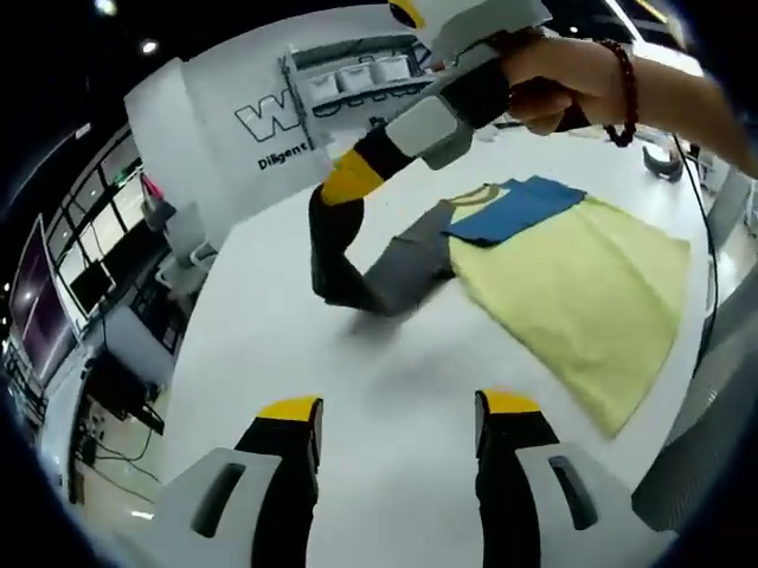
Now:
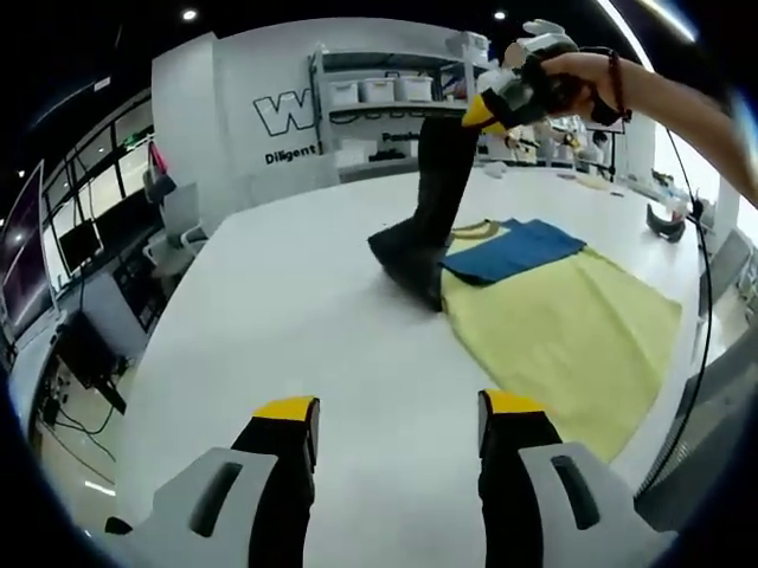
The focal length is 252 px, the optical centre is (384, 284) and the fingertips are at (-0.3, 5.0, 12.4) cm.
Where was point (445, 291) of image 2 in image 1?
[455, 257]
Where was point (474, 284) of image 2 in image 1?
[482, 246]
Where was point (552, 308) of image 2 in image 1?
[561, 259]
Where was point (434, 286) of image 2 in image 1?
[442, 255]
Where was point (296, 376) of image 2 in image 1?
[318, 374]
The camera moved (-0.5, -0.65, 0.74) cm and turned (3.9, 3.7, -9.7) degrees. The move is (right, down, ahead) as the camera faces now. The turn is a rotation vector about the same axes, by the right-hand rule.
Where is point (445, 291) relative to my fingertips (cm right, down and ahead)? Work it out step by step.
Match in image 1: (455, 257)
Lens distortion: small
Corrected for the turn = (455, 257) rotated by (-3.9, -3.7, 9.7) degrees = (440, 285)
Parallax in y = 285 − 291 = -6 px, too small to triangulate
Depth by eye ≈ 30.7 cm
Right of the camera ≈ 7.6 cm
Down from the camera ≈ 0.9 cm
Offset = (right, down, depth) − fingertips = (7.6, 0.9, 30.7) − (-0.3, 5.0, 12.4) = (7.9, -4.1, 18.3) cm
If I closed now, would that point be between the fingertips? no
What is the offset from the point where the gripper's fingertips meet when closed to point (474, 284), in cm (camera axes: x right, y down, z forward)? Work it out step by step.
Match in image 1: (482, 246)
Lens distortion: small
Corrected for the turn = (482, 246) rotated by (-3.9, -3.7, 9.7) degrees = (467, 279)
Parallax in x = 467 − 474 = -7 px, too small to triangulate
Depth by eye ≈ 31.3 cm
Right of the camera ≈ 11.6 cm
Down from the camera ≈ 0.0 cm
Offset = (right, down, depth) − fingertips = (11.6, 0.0, 31.3) − (-0.3, 5.0, 12.4) = (11.9, -5.0, 18.9) cm
If I closed now, would that point be between the fingertips? no
